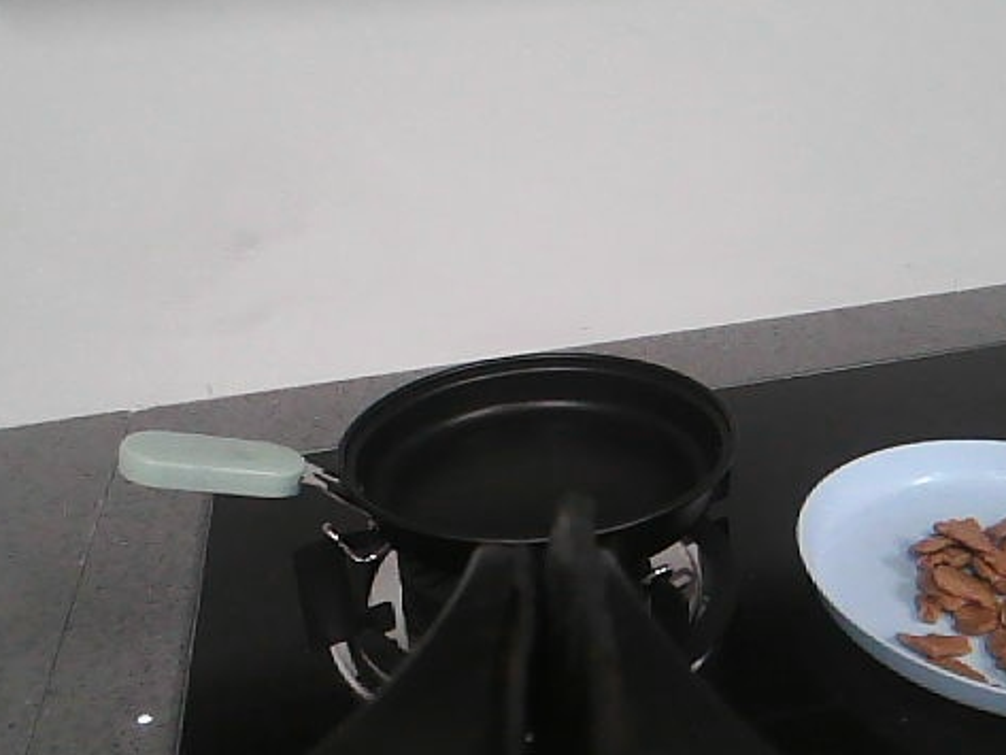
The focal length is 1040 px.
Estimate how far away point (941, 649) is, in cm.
42.0
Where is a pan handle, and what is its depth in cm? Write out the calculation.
Location: (213, 464)
Edge pixels: (119, 449), (343, 487)
Span in the image = sqrt((343 - 119)**2 + (487 - 449)**2) = 227 px
True span ~ 8.3 cm
Depth = focal length * true span / span in the image = 1040 * 8.3 / 227 = 38.0 cm
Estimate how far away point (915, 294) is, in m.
0.784
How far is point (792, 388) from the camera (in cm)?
65.3
